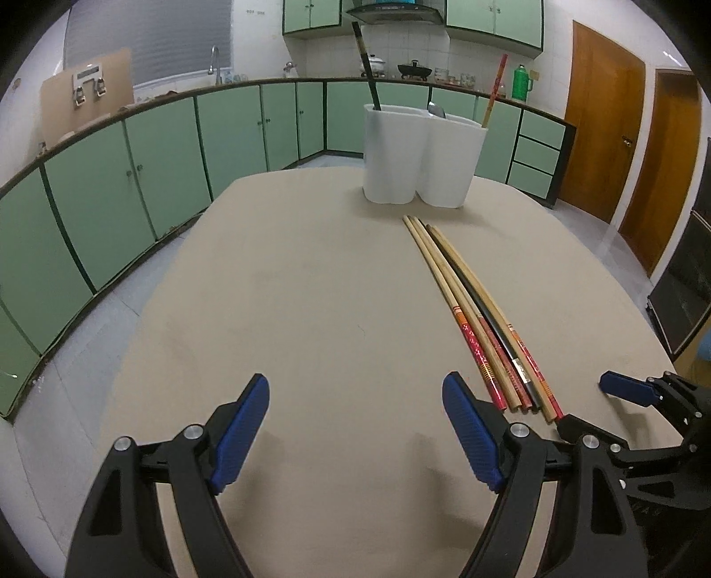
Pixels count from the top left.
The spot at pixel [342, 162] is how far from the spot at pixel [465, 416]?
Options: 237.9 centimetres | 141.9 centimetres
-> 237.9 centimetres
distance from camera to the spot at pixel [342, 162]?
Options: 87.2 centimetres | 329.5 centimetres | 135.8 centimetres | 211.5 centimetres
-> 211.5 centimetres
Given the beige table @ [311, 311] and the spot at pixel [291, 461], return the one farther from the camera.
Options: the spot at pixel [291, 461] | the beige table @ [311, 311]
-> the beige table @ [311, 311]
